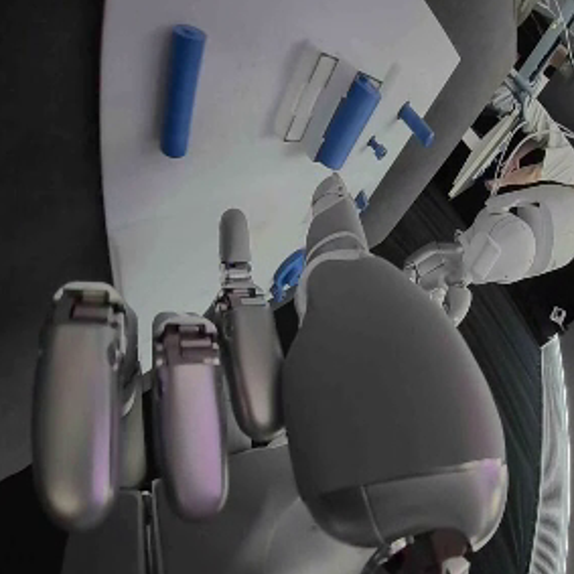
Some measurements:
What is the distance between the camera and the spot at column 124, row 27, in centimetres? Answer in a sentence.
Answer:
The spot at column 124, row 27 is at a depth of 7.8 centimetres.
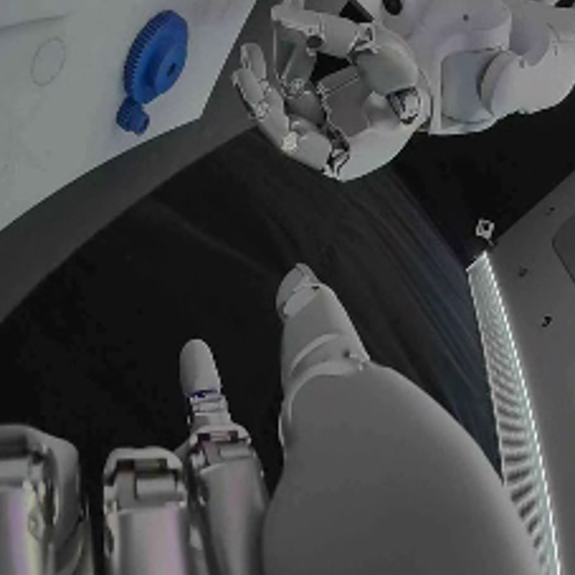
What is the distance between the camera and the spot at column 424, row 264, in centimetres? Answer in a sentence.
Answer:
The spot at column 424, row 264 is at a depth of 201.2 centimetres.
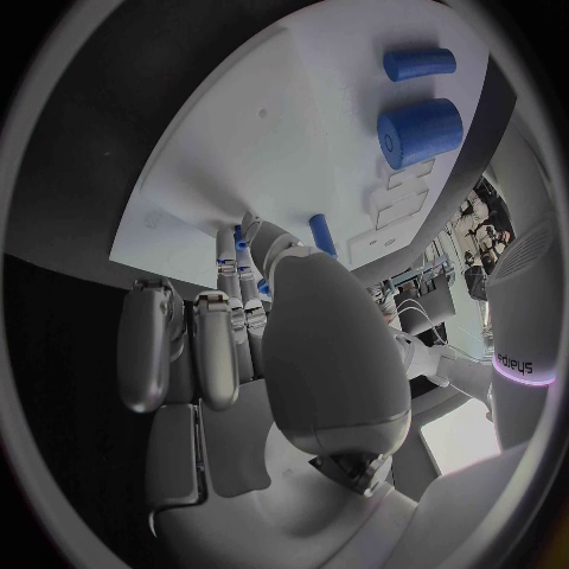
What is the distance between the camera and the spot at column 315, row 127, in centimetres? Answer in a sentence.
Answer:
The spot at column 315, row 127 is at a depth of 8.1 centimetres.
